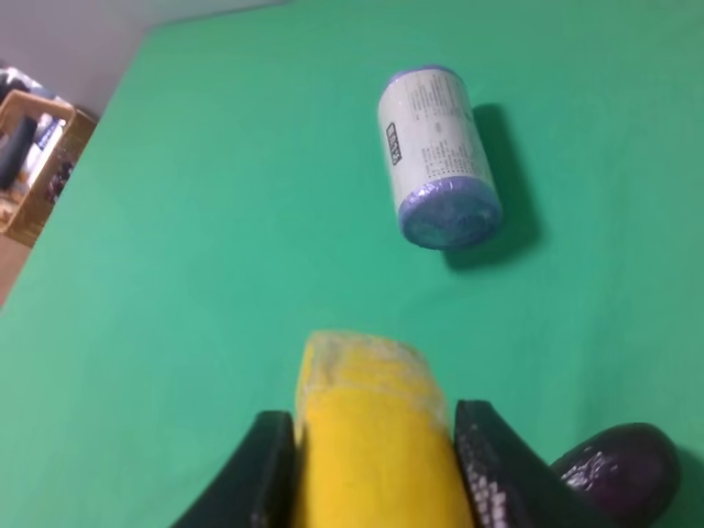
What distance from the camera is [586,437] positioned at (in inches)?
13.18

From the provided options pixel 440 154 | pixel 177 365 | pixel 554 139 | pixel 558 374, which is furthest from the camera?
pixel 177 365

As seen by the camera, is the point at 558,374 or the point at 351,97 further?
the point at 351,97

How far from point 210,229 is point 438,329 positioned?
24.2 centimetres

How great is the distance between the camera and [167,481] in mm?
466

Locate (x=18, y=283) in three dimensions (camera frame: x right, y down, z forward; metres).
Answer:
(-0.338, 0.018, 0.681)

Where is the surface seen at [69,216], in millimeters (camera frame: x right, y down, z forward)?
(-290, -50, 690)

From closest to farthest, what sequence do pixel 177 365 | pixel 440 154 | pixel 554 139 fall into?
pixel 440 154
pixel 554 139
pixel 177 365

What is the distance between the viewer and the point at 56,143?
1311 mm

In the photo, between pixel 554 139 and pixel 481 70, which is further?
pixel 481 70

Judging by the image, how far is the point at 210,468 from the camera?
1.478ft

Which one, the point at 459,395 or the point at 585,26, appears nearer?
the point at 459,395

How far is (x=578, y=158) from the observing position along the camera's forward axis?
40.5 centimetres

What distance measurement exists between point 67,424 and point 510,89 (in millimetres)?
428

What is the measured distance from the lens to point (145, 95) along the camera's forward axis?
0.72 meters

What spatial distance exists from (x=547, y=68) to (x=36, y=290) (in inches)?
20.08

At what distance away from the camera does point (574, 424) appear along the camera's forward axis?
0.34m

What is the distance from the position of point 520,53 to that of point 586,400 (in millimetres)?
247

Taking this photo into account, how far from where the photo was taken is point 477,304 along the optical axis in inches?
15.70

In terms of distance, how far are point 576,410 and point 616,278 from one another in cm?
7.4

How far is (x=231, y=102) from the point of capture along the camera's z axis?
0.63 meters

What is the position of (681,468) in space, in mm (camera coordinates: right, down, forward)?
(149, 92, 308)

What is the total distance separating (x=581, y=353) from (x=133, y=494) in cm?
32.2
